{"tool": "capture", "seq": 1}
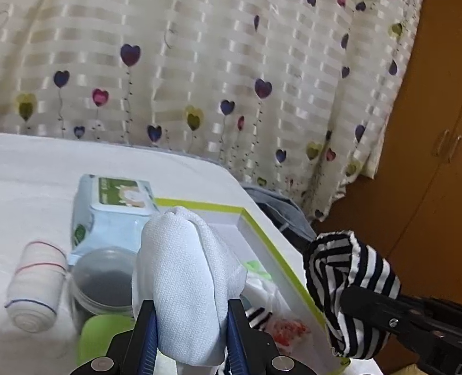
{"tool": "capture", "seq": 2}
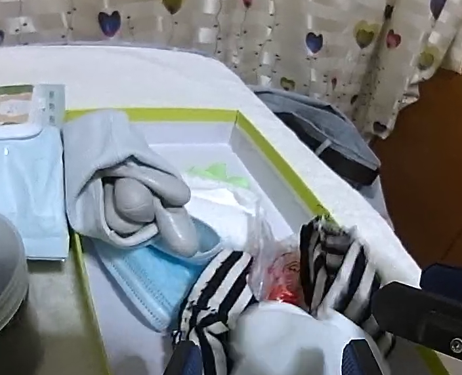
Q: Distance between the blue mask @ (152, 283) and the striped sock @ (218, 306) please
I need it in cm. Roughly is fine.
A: About 4 cm.
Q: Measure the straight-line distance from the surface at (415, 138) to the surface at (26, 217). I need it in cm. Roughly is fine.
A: About 101 cm.
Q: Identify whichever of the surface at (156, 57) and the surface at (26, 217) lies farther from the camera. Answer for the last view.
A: The surface at (156, 57).
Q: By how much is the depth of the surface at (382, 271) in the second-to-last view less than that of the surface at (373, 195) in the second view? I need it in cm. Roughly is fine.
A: 56 cm.
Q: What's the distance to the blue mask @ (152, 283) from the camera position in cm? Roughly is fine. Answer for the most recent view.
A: About 19 cm.
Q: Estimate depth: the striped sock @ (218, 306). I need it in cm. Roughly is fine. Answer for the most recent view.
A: About 17 cm.
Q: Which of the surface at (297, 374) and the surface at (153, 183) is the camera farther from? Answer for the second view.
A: The surface at (153, 183).
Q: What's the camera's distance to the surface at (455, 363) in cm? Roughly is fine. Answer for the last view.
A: About 21 cm.
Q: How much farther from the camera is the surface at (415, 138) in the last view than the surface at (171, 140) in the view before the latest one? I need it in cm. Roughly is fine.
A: 17 cm.
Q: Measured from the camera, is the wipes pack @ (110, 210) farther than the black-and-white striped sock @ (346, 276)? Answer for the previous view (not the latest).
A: Yes.
